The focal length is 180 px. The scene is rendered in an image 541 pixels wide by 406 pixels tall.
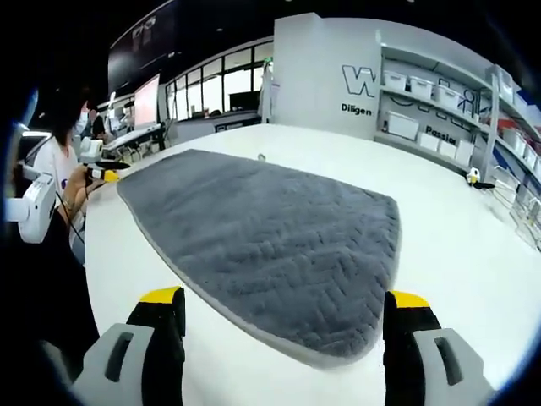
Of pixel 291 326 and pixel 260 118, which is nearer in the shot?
pixel 291 326

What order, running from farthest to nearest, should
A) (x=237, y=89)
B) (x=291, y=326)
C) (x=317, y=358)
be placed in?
(x=237, y=89) → (x=291, y=326) → (x=317, y=358)

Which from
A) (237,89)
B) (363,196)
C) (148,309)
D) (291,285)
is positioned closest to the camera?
(148,309)

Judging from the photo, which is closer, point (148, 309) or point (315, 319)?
point (148, 309)

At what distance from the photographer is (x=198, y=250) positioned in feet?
0.679

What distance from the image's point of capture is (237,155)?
53.4 centimetres

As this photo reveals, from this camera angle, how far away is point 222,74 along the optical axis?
11.407ft

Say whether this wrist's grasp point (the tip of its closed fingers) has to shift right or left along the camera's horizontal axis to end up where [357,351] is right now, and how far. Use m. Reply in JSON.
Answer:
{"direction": "right", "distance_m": 0.053}

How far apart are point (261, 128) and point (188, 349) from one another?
1.093 meters

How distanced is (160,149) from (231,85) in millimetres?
3959

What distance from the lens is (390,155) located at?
0.646 meters

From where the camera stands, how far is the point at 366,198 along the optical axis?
0.314 meters

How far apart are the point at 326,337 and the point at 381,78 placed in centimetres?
236.4

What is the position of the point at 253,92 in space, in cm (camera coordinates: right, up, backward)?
(-55.6, 245.2, -310.5)

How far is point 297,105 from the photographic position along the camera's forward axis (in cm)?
250.3

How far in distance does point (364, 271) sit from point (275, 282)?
101 mm

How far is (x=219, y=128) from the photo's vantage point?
2.218 metres

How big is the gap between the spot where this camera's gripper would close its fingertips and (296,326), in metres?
0.045

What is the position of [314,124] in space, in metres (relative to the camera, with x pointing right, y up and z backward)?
(0.552, 1.359, -2.565)

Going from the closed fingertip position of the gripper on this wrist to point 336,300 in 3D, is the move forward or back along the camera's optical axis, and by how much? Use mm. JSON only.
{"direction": "forward", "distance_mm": 23}

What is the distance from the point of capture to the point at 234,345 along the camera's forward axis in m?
0.118

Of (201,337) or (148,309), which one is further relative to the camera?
(201,337)

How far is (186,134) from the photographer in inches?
99.37

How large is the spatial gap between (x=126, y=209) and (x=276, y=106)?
2.932m

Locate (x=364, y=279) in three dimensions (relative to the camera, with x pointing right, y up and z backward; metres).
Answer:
(0.092, -0.075, -0.169)

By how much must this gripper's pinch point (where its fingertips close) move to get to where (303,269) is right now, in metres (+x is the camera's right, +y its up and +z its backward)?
(0.015, -0.008, -0.058)

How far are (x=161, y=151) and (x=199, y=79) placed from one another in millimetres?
5233
